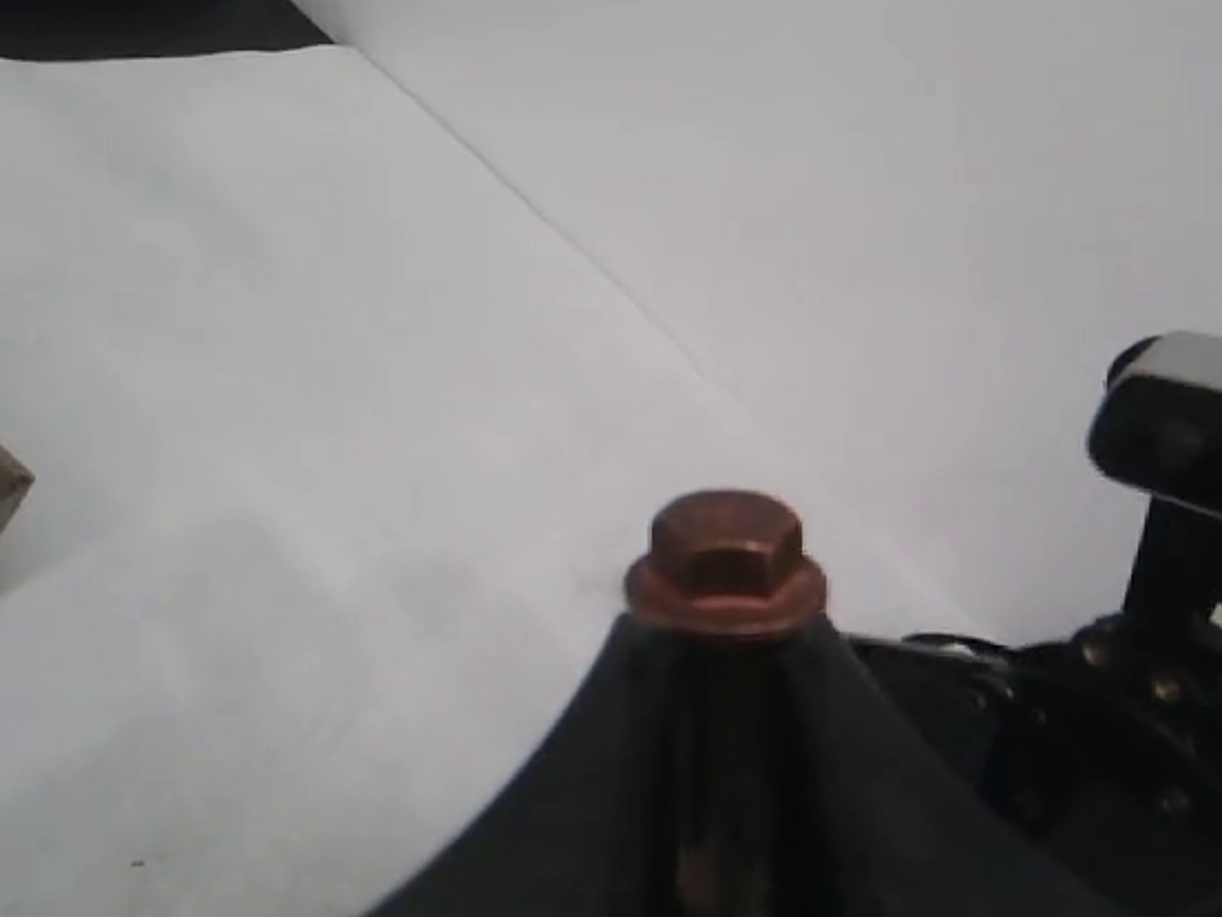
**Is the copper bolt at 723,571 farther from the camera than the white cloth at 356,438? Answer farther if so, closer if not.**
closer

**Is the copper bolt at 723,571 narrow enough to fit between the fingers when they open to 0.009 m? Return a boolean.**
false

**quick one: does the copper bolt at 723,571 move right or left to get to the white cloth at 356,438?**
left

